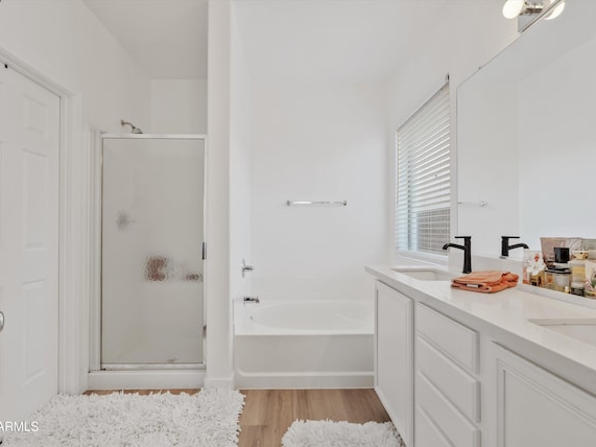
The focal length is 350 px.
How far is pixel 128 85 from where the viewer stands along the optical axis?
3.08m

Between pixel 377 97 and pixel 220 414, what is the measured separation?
308 centimetres

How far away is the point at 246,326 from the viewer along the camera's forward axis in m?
2.59

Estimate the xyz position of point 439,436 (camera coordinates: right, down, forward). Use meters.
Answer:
(0.48, 0.72, 1.19)

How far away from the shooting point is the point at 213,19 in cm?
228

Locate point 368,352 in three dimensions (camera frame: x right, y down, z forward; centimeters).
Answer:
(48, 87, 240)

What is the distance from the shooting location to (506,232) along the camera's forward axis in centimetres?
167

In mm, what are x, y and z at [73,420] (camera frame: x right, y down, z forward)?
(-1228, 1077, 1932)

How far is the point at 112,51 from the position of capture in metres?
2.79

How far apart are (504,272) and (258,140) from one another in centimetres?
258

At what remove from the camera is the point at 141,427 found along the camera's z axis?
187cm

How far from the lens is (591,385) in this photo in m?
0.62

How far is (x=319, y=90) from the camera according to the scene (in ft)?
11.6

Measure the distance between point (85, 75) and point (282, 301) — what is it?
2.40 meters

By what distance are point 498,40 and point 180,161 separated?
6.55 feet

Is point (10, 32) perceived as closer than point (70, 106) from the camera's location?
Yes

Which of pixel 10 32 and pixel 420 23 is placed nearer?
pixel 10 32

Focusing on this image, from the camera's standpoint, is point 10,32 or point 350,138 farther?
point 350,138

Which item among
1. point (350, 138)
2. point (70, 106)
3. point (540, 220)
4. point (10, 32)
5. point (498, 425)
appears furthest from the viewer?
point (350, 138)

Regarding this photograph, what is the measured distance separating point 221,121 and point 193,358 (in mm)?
1619

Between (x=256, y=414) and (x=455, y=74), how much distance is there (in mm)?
2340

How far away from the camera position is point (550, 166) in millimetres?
1395

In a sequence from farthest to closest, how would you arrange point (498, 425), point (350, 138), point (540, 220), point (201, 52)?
1. point (350, 138)
2. point (201, 52)
3. point (540, 220)
4. point (498, 425)
